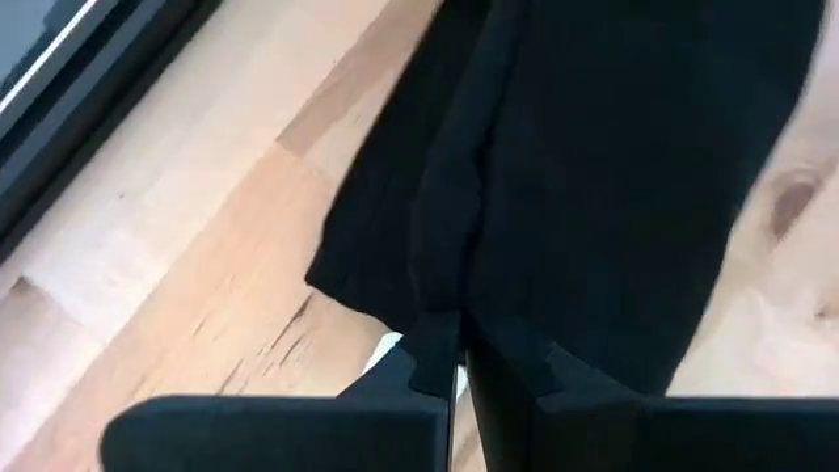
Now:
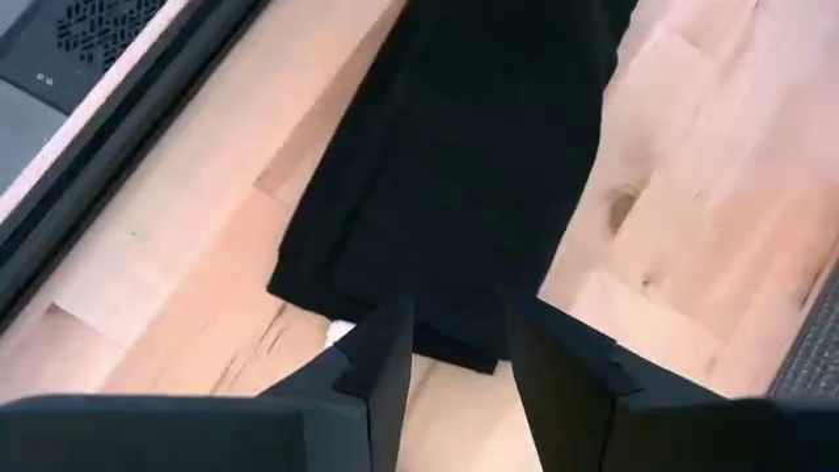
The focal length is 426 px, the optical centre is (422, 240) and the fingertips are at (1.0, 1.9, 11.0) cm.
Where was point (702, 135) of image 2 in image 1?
out of view
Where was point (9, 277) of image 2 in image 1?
out of view
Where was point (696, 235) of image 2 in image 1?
out of view
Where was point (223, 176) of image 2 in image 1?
[238, 123]
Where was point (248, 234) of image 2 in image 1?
[267, 203]
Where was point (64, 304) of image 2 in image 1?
[35, 280]
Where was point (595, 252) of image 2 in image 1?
[753, 262]
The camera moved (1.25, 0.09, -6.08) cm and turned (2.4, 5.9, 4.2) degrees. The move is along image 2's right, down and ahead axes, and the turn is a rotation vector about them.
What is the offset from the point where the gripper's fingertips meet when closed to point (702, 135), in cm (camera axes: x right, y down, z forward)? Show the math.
Match in image 1: out of view, so can't triangulate
Depth ~ 24.5 cm
Right of the camera ~ 16.3 cm
Down from the camera ~ -6.1 cm
From the fingertips = (right, down, depth) - fingertips = (16.3, -6.1, 24.5) - (1.0, 1.9, 11.0) = (15.3, -8.0, 13.5) cm
Is that point where the fingertips would close? no
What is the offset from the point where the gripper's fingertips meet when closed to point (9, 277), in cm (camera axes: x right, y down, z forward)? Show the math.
Match in image 1: out of view, so can't triangulate
Depth ~ 18.9 cm
Right of the camera ~ -18.6 cm
Down from the camera ~ 1.7 cm
From the fingertips = (right, down, depth) - fingertips = (-18.6, 1.7, 18.9) - (1.0, 1.9, 11.0) = (-19.6, -0.2, 7.9) cm
Is that point where the fingertips would close? no
